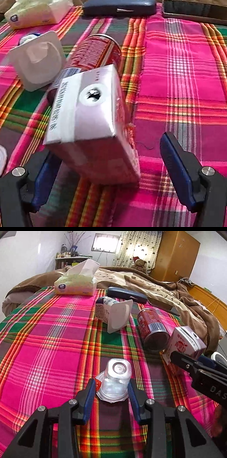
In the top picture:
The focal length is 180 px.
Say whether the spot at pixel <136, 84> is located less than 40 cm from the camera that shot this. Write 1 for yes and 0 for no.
1
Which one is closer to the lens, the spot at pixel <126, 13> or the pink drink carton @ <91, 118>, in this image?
The pink drink carton @ <91, 118>.
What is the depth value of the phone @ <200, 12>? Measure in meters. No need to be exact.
Approx. 0.28 m.
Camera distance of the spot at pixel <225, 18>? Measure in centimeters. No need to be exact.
Approx. 26 cm.
